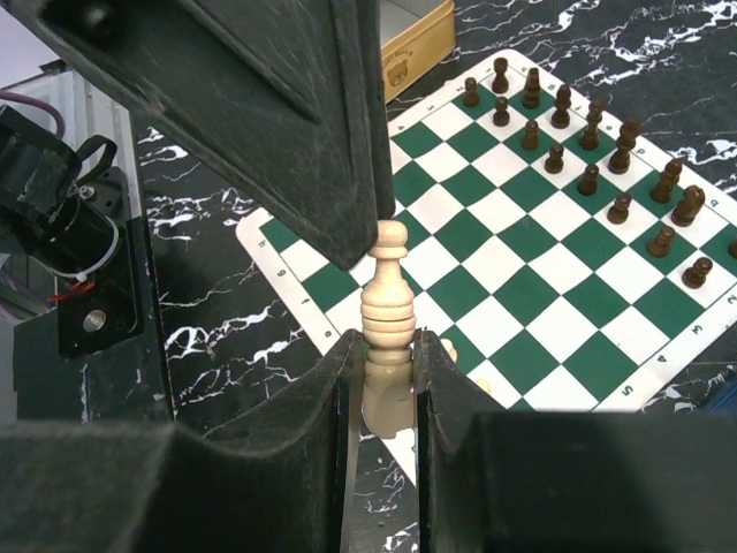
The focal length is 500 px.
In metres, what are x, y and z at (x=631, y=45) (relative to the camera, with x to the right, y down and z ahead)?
(0.264, -0.231, 0.476)

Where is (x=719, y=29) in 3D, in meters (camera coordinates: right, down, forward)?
(0.349, -0.246, 0.464)

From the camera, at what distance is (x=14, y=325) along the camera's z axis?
46.9 centimetres

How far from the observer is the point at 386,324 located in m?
0.140

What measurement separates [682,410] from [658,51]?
1.166 ft

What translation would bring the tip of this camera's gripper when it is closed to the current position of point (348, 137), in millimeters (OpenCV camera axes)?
(-11, -51, -32)

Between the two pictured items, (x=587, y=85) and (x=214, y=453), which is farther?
(x=587, y=85)

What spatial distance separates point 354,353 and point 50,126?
0.623 m

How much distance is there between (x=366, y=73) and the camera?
12.7 centimetres

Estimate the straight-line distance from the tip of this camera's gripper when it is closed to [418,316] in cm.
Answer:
24.0

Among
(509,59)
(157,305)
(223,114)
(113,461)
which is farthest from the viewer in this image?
(509,59)

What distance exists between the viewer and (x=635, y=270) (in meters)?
0.365

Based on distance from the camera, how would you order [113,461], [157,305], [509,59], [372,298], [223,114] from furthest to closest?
1. [509,59]
2. [157,305]
3. [372,298]
4. [223,114]
5. [113,461]

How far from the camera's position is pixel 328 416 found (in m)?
0.085

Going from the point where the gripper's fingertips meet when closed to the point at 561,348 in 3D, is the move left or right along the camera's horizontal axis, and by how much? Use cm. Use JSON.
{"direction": "right", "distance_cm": 13.4}

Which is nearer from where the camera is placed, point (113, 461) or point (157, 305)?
point (113, 461)

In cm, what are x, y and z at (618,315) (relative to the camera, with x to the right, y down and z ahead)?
(18.5, 2.8, 35.1)

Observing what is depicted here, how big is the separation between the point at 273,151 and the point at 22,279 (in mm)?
491

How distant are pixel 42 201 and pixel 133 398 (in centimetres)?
16.1

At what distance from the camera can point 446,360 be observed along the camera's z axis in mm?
113

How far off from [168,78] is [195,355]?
1.088ft

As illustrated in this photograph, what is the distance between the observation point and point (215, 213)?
1.579 feet

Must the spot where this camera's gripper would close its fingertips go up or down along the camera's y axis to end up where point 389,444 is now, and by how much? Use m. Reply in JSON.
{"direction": "down", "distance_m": 0.097}

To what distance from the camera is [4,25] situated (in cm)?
59.3

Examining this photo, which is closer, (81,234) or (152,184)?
(81,234)

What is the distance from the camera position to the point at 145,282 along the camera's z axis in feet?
1.512

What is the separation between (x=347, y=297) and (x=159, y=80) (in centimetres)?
29.9
